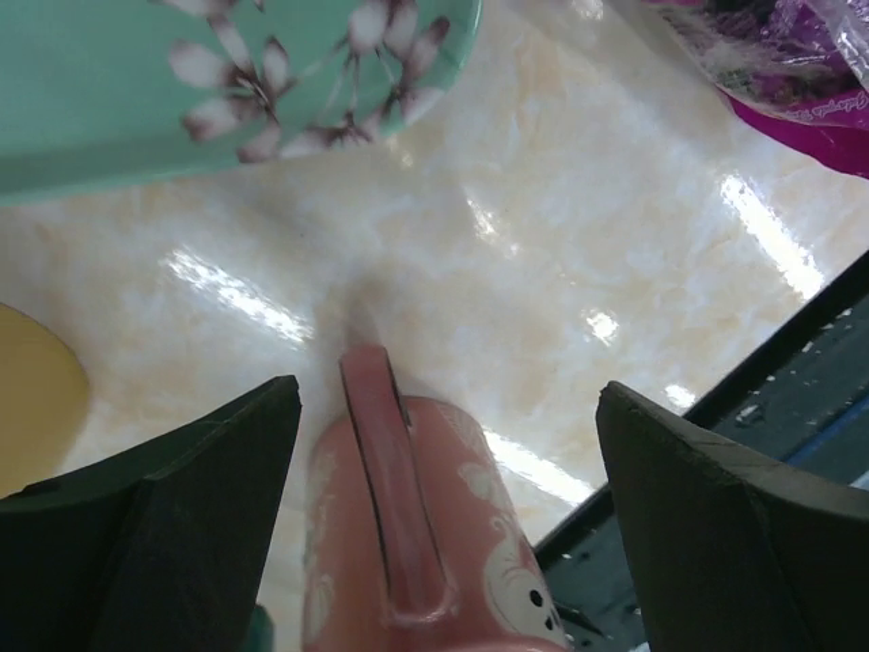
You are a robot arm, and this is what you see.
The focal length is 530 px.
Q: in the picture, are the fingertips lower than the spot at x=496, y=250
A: Yes
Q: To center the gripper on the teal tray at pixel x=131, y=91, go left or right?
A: Left
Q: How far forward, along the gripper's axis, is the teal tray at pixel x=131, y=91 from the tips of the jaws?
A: 7cm
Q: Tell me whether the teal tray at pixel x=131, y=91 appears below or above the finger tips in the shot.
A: Above
